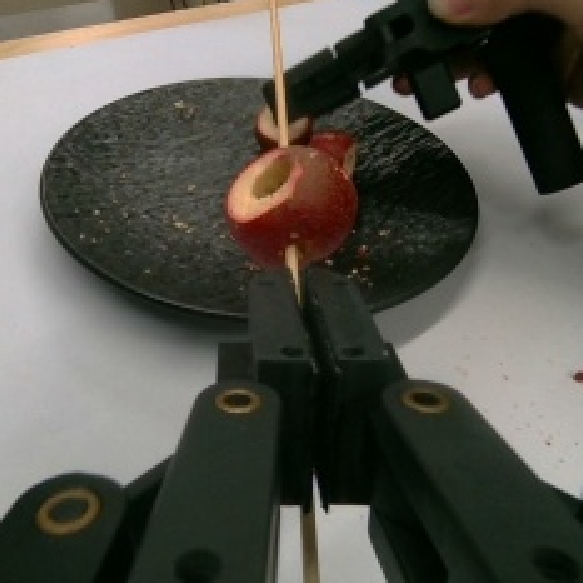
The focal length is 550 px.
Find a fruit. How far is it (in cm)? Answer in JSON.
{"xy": [294, 196], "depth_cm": 14.2}
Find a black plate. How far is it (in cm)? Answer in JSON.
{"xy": [146, 163], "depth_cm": 28.2}
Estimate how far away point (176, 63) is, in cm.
40.7
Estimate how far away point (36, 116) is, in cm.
34.0
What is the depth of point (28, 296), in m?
0.23
